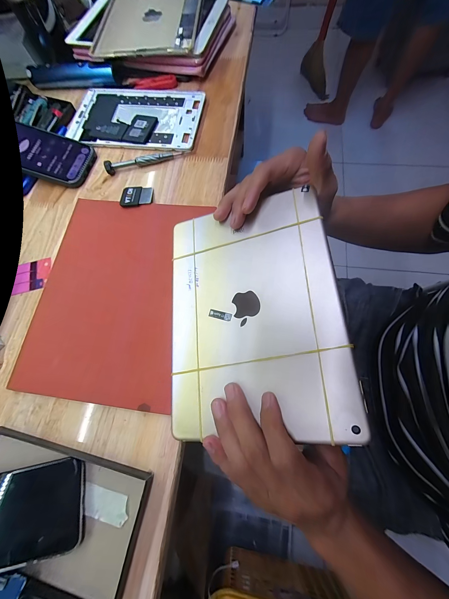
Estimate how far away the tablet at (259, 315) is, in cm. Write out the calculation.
Edges: (301, 187), (301, 443)
Real size across the line of sight: about 25.2 cm
Apparent size = 443 - 187 = 256 px
Focal length: about 230 px
Distance from the camera = focal length * real size / apparent size = 230 * 25.2 / 256 = 22.6 cm
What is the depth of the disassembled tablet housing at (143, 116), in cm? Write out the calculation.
Edges: (75, 114), (200, 123)
Real size across the line of sight: about 19.9 cm
Apparent size = sqrt((200 - 75)^2 + (123 - 114)^2) = 125 px
Distance from the camera = focal length * real size / apparent size = 230 * 19.9 / 125 = 36.6 cm
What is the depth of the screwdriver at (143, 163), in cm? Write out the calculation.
Edges: (103, 165), (186, 153)
Real size across the line of sight: about 12.3 cm
Apparent size = sqrt((186 - 103)^2 + (165 - 153)^2) = 84 px
Distance from the camera = focal length * real size / apparent size = 230 * 12.3 / 84 = 33.7 cm
